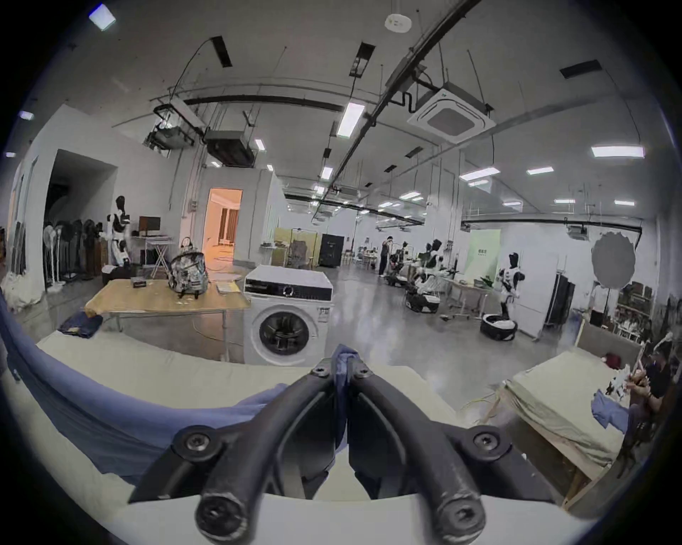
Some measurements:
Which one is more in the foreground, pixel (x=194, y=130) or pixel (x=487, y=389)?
pixel (x=487, y=389)
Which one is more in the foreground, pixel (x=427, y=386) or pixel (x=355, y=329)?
pixel (x=427, y=386)
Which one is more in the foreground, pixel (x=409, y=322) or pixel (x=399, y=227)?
pixel (x=409, y=322)
